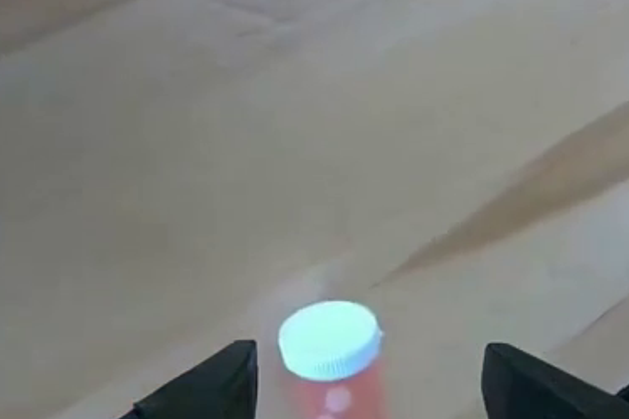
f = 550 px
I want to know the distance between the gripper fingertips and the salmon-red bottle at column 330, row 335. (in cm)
4.5 centimeters.
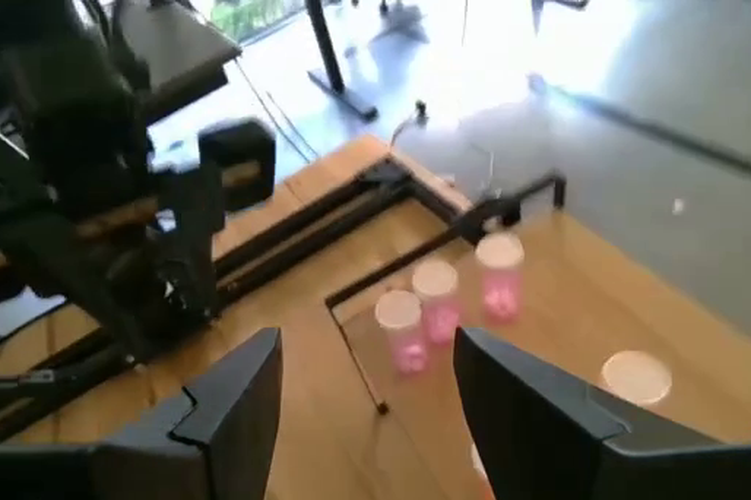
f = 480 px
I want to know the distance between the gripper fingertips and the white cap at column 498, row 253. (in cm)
19.6 centimeters.
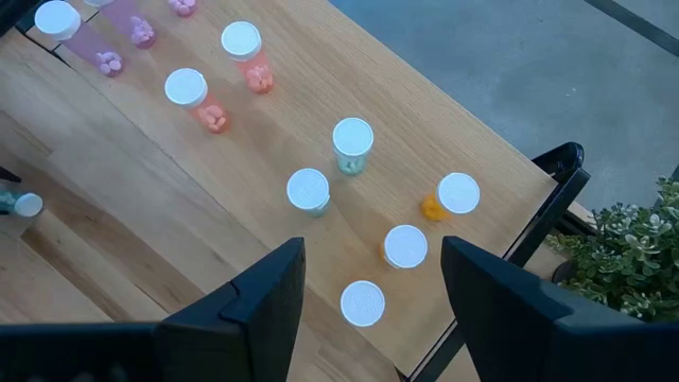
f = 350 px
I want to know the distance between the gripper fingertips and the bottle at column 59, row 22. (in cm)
27.7 centimeters.
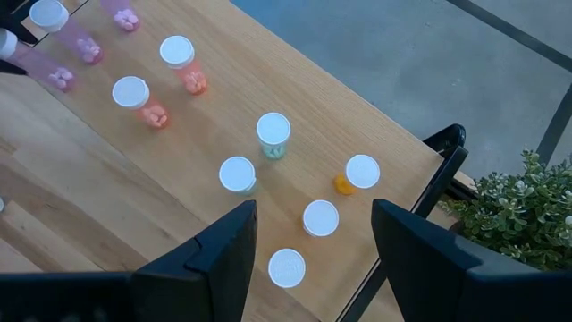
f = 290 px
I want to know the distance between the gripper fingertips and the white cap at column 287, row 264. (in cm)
10.9 centimeters.
